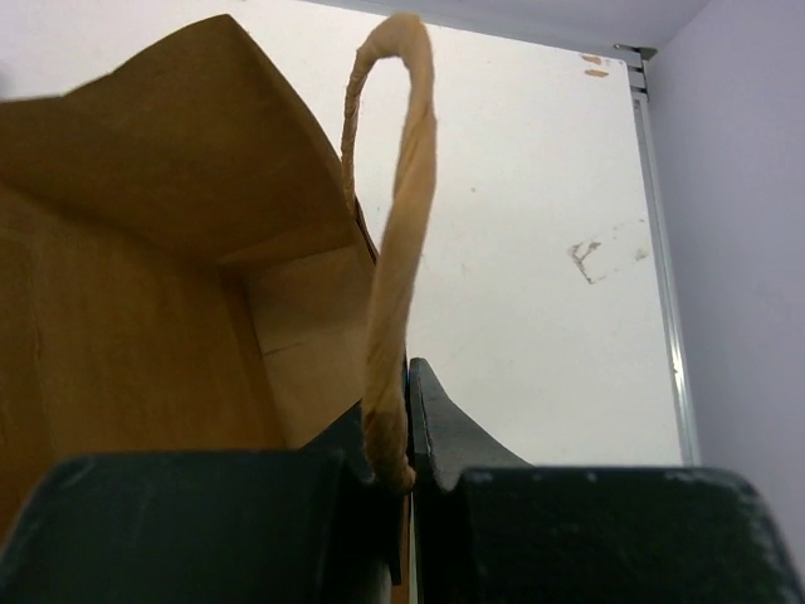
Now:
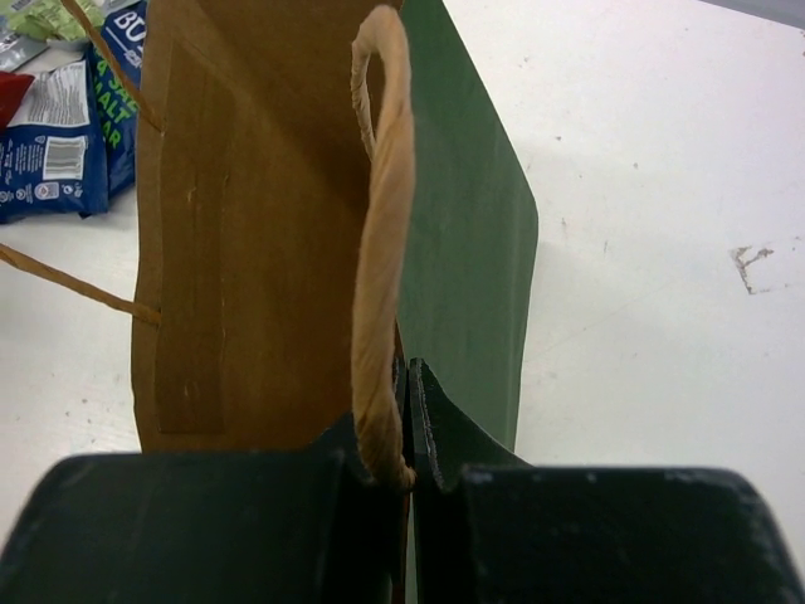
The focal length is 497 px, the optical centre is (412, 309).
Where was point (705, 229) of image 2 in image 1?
[542, 235]
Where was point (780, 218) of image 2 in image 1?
[599, 213]
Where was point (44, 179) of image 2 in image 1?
out of view
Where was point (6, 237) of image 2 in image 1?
out of view
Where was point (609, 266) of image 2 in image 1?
[470, 285]
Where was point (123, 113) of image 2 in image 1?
out of view
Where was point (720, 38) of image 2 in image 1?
[517, 67]
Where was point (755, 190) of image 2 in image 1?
[574, 193]
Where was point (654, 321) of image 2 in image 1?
[519, 326]
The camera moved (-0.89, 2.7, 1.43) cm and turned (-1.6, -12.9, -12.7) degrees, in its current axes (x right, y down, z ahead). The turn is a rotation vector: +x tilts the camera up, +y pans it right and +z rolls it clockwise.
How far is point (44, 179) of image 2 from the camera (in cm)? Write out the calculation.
Same point in image 1: out of view, so can't triangulate
Depth ~ 37.6 cm
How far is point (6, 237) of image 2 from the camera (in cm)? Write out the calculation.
Same point in image 1: out of view, so can't triangulate
Depth ~ 39.5 cm
